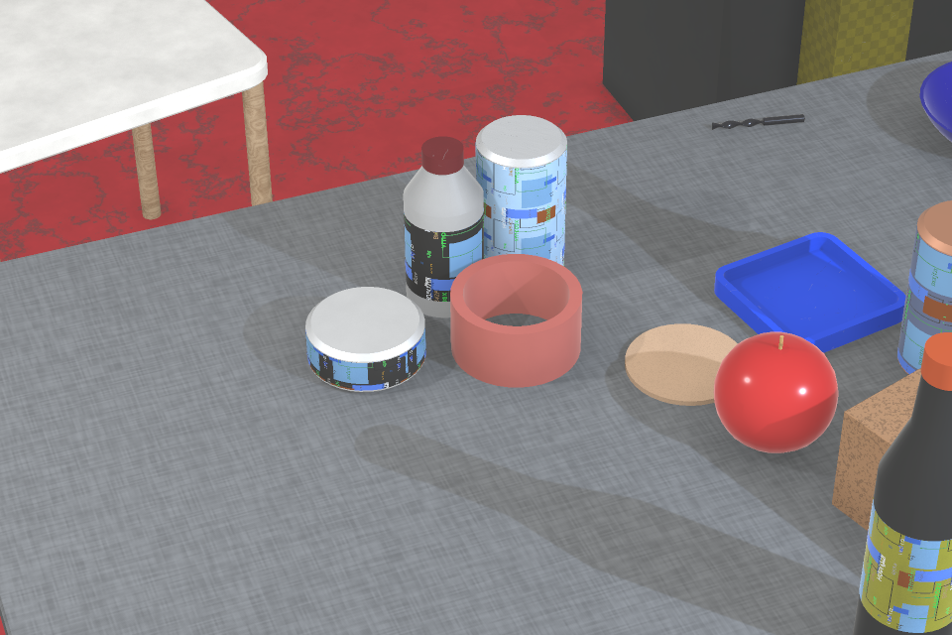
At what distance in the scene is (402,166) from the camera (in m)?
3.291

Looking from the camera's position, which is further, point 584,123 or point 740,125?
point 584,123

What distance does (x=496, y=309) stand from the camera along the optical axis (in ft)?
5.054

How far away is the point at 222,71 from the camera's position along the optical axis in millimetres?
2639

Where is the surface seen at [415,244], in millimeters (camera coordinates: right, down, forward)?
(-44, -53, 1512)

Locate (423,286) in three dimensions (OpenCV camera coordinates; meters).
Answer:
(-0.038, -0.023, 1.530)

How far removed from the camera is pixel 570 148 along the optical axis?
1.719m

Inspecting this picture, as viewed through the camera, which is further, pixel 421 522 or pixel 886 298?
pixel 886 298

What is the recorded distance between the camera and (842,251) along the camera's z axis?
1.583 m

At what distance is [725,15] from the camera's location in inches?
117.25

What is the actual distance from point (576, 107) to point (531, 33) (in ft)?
0.815

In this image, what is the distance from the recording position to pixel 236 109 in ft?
11.231

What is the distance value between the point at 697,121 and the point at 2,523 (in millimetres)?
690

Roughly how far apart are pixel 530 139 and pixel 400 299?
14.8 cm

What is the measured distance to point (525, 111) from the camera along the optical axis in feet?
11.201

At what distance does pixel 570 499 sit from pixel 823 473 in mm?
172

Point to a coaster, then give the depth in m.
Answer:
[677, 362], 1.494 m

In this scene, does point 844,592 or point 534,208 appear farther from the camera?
point 534,208

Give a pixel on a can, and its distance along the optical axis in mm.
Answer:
(366,339), 1467 mm
